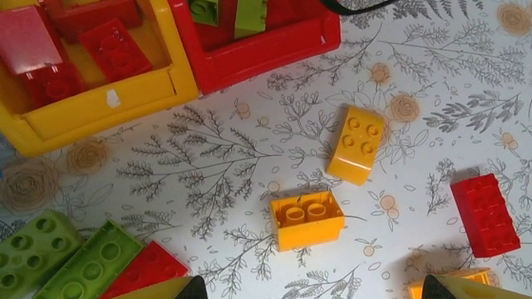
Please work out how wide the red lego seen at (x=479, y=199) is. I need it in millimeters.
36 mm

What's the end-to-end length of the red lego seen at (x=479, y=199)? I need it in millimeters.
62 mm

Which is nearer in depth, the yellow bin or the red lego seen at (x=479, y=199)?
the yellow bin

